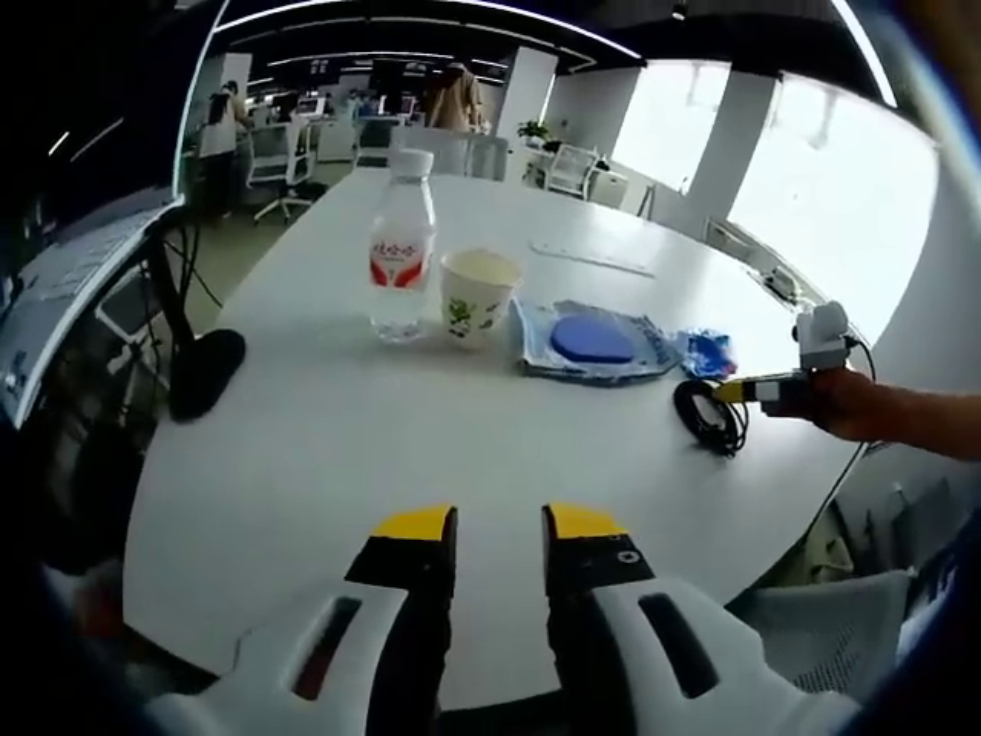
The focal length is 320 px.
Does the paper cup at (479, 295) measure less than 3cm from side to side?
No
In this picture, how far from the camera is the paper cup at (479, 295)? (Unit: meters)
0.27
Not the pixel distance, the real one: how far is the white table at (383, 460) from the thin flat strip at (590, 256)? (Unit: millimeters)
538
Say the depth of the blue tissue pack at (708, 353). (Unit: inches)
16
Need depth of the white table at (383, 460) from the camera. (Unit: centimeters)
21
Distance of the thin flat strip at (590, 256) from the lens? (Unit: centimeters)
59
